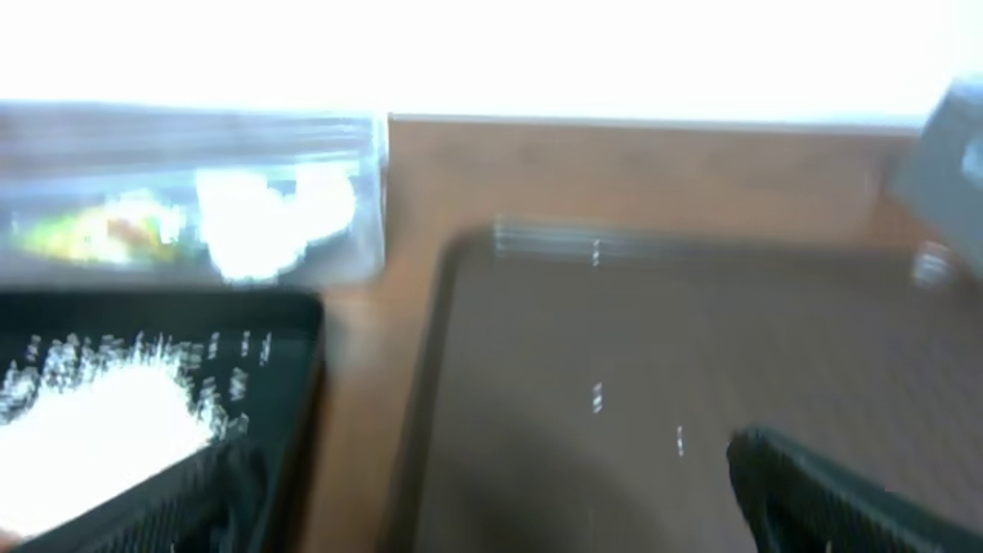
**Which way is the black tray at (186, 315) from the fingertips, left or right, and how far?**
left: 18.8 cm

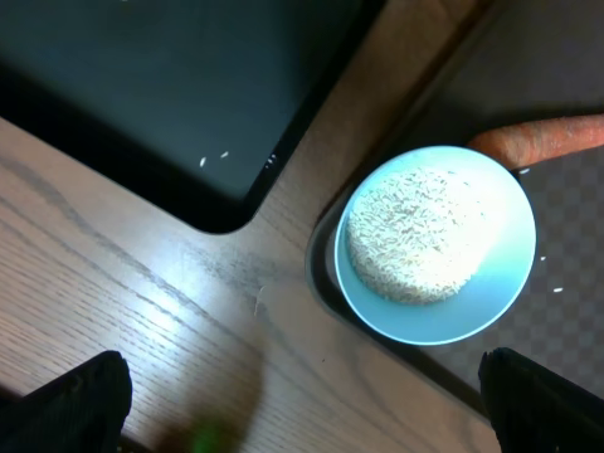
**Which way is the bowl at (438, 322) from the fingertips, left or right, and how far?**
right: 8.8 cm

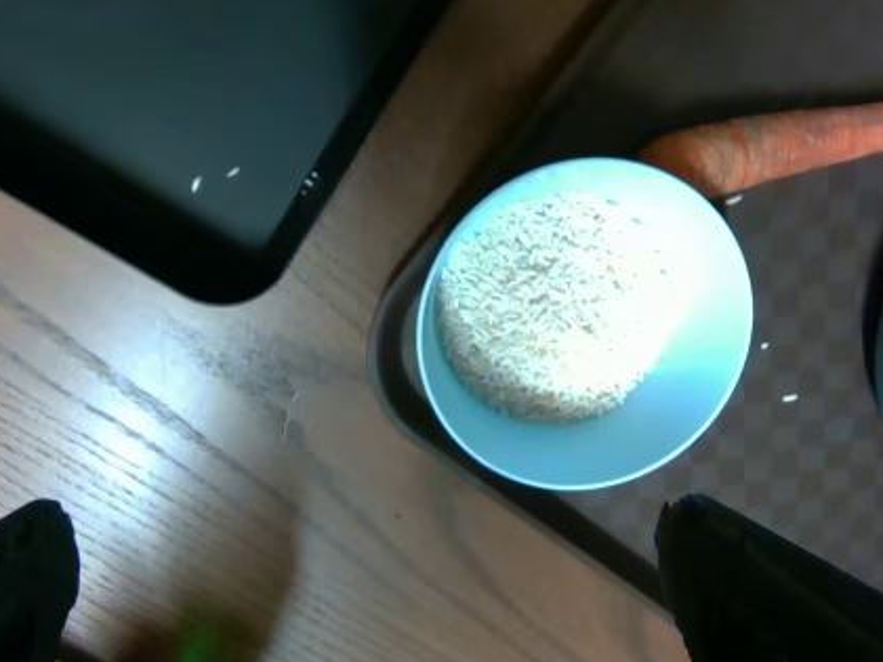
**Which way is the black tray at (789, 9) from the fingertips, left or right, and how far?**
right: 16.7 cm

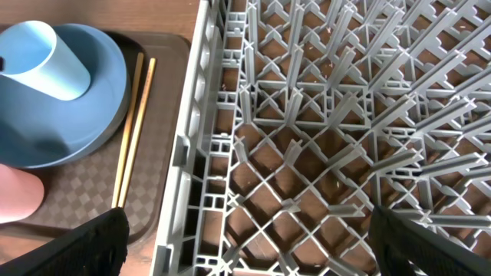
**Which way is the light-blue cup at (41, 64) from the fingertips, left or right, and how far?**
left: 22.3 cm

